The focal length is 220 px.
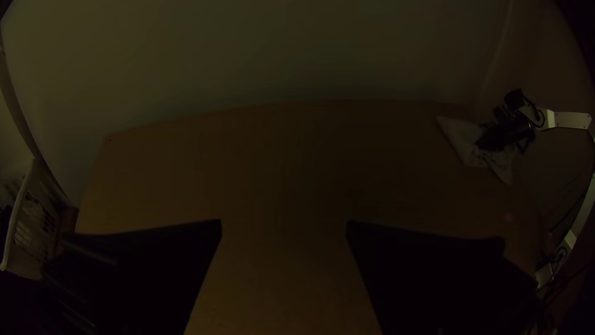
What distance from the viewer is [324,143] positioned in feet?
1.343

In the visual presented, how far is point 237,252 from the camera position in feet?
0.843

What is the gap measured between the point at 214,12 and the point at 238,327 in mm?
494

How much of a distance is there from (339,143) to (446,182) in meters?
0.254

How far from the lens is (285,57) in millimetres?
425

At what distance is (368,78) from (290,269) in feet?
1.679

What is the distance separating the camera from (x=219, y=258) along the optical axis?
0.249 m

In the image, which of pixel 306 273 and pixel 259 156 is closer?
pixel 306 273

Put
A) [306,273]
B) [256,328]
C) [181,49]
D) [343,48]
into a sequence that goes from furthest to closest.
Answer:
1. [343,48]
2. [181,49]
3. [306,273]
4. [256,328]

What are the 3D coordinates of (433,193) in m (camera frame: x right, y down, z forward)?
(0.286, 0.046, 0.336)

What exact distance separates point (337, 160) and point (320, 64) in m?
0.245

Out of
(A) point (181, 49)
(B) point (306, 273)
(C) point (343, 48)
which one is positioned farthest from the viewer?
(C) point (343, 48)

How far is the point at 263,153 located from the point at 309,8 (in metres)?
0.317

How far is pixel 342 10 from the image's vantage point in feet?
1.173

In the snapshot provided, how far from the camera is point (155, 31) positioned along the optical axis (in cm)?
29.0

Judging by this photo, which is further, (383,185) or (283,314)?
(383,185)

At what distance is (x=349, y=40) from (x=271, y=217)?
0.427 metres

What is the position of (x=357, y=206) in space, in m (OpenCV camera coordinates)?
(0.112, 0.057, 0.314)

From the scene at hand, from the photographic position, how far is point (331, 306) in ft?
0.699

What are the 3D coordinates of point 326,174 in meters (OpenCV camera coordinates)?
(0.071, 0.007, 0.356)

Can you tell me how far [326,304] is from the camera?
21.5 cm

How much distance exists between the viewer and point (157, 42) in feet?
1.011
